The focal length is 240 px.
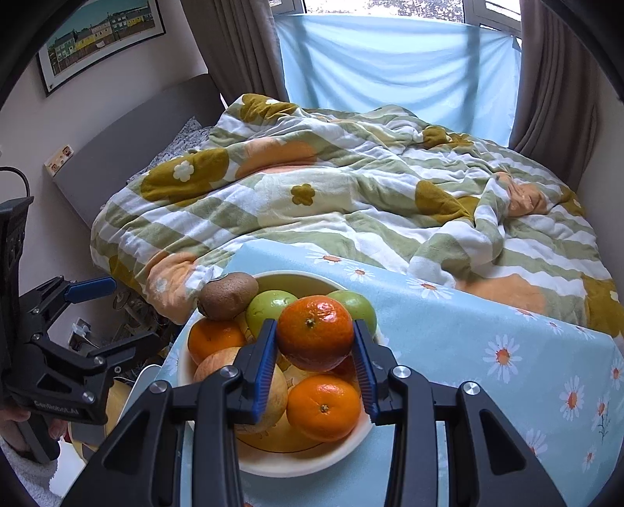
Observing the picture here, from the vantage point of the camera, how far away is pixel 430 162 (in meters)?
0.712

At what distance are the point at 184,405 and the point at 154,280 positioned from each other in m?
0.673

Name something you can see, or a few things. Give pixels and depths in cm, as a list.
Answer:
- cream ceramic bowl (308, 464): 14.1 cm
- pale blue daisy-print cloth (488, 343): 19.7 cm
- glossy round orange tangerine (315, 332): 10.1 cm

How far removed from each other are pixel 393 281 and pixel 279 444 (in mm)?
213

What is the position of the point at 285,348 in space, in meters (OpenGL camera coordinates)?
(-0.013, -0.038, -0.106)

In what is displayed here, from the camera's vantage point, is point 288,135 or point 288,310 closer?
point 288,310

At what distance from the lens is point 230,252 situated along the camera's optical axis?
582mm

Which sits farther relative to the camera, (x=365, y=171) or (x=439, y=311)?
(x=365, y=171)

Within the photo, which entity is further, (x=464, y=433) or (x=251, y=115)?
(x=251, y=115)

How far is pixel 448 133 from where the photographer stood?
81.6 centimetres

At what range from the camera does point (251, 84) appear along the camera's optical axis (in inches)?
40.39

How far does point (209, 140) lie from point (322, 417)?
0.994 m

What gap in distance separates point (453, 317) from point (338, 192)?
1.521 ft

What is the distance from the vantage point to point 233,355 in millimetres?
155

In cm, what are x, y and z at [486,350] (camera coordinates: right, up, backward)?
(18.5, -8.9, -19.3)

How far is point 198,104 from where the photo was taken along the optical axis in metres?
1.037

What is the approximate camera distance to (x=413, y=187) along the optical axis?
0.553 metres

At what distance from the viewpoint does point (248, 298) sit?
211 mm
